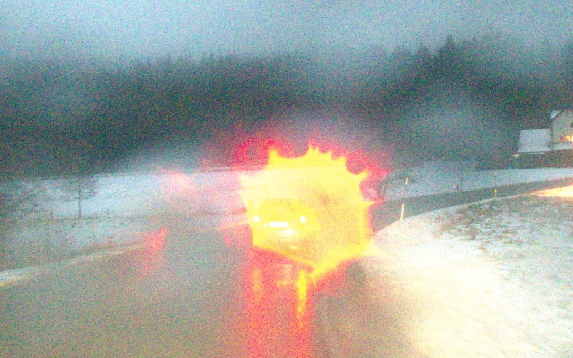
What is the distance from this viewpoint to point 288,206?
22716 mm

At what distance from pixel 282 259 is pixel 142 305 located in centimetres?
1056

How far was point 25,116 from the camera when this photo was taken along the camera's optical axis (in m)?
23.1

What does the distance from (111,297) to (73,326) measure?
3048 mm

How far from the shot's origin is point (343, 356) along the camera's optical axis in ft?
28.6

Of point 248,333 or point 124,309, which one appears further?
point 124,309

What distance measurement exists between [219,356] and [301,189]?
14.2m

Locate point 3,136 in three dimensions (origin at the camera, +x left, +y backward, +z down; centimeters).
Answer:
(756, -2238, -108)

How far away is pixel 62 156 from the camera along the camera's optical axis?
23.6m

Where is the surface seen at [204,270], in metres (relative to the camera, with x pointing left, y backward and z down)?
(1.79, -18.28, 1.88)

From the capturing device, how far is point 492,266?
18.7m

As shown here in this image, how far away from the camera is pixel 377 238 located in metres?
30.9

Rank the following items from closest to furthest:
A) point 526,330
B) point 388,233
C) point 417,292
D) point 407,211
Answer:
point 526,330 < point 417,292 < point 388,233 < point 407,211

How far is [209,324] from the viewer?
1069 centimetres

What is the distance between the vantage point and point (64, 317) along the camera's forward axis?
35.4 feet

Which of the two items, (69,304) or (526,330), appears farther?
(69,304)

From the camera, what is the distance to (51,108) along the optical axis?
2352 cm

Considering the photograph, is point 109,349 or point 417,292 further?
point 417,292

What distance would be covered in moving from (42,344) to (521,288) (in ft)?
29.1

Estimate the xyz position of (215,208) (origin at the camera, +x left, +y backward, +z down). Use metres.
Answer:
(1.91, -22.78, 0.76)

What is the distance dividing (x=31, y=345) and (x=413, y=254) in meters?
16.6

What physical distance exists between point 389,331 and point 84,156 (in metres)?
15.1

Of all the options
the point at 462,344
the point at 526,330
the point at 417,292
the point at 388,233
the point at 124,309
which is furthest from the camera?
the point at 388,233
